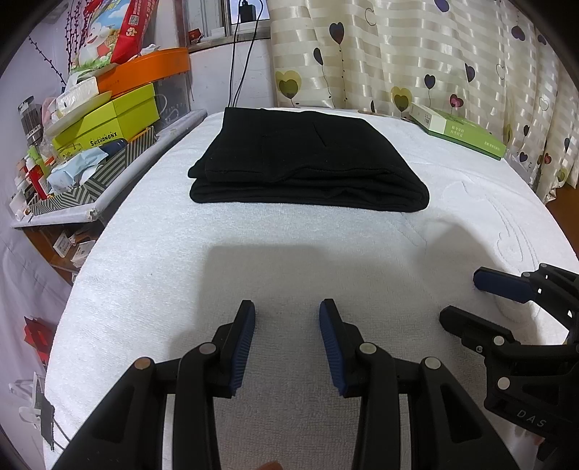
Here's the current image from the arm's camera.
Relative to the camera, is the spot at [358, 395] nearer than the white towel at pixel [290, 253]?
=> yes
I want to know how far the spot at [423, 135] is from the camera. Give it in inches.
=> 13.4 inches
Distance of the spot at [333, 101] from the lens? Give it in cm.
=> 47.2 centimetres
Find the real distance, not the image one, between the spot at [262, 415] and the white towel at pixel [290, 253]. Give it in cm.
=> 10.5 centimetres
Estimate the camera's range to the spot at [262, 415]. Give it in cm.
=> 8.8 centimetres
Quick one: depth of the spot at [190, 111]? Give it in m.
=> 0.551 metres
